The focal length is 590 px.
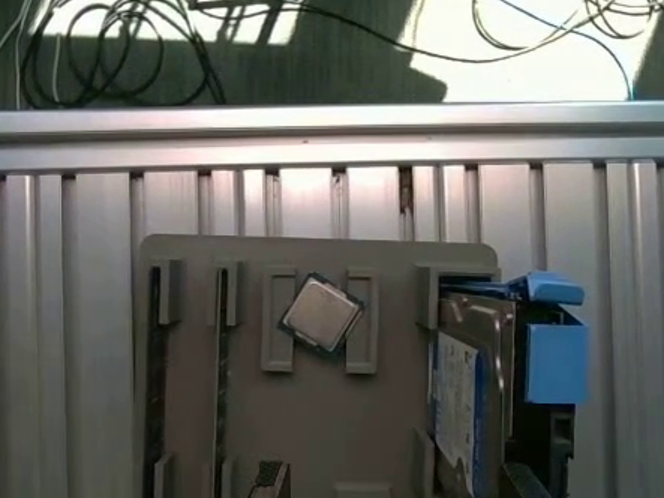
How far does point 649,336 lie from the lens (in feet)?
1.160

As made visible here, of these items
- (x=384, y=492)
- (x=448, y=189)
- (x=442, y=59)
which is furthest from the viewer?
(x=442, y=59)

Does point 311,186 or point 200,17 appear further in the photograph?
point 200,17

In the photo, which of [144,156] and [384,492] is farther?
[144,156]

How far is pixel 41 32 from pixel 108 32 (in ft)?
0.453

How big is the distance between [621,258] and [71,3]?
1233 millimetres

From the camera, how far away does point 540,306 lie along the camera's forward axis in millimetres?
199

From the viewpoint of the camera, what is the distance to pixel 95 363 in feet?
1.152

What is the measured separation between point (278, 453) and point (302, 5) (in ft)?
3.524

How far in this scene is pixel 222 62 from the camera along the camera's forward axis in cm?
121.7

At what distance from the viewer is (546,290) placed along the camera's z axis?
19.0cm

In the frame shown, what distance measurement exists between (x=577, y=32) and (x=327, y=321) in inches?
44.76

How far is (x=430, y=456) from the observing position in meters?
0.309

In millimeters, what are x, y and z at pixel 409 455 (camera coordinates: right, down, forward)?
(45, 120, 341)

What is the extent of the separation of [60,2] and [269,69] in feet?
1.470

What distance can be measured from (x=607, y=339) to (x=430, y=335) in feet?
0.373

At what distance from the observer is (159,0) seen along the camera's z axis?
122.4cm

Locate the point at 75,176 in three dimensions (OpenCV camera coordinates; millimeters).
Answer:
(-152, -43, 357)

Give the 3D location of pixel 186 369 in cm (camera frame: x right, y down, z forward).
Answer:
(-8.3, 6.9, 34.2)

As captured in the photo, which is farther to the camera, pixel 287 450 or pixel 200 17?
pixel 200 17

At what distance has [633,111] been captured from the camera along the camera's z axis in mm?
357

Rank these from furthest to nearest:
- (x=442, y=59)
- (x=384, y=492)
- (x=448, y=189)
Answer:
(x=442, y=59) > (x=448, y=189) > (x=384, y=492)

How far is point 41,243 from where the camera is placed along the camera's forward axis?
0.354m
